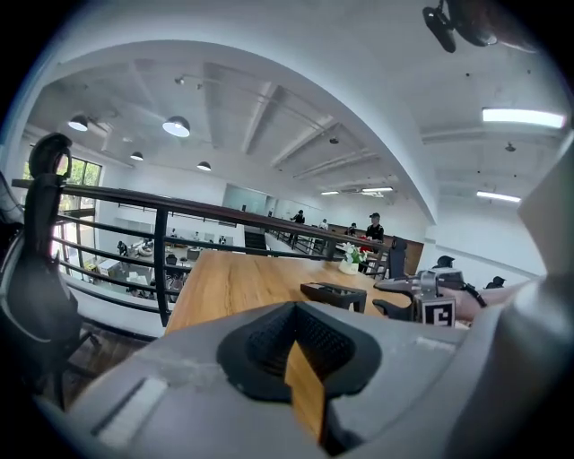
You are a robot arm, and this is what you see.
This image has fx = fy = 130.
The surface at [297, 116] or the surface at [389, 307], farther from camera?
The surface at [297, 116] is the more distant one.
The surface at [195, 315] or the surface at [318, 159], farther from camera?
The surface at [318, 159] is the more distant one.
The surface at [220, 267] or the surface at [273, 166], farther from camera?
The surface at [273, 166] is the more distant one.
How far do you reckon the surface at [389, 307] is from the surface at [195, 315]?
Roughly 0.43 metres.
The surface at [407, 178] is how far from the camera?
Estimated at 1.68 metres.
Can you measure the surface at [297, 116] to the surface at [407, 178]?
Around 2.81 metres.
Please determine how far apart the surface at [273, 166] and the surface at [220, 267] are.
5.76 metres or so.
